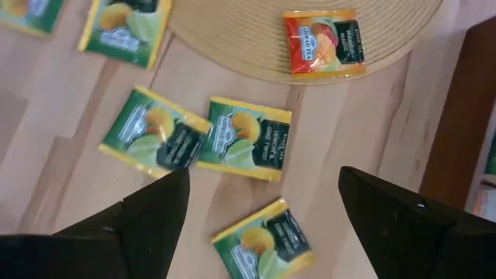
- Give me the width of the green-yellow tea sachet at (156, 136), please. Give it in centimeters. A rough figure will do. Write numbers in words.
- Eight centimetres.
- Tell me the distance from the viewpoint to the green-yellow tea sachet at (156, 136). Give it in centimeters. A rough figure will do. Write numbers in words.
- Twenty-two centimetres.
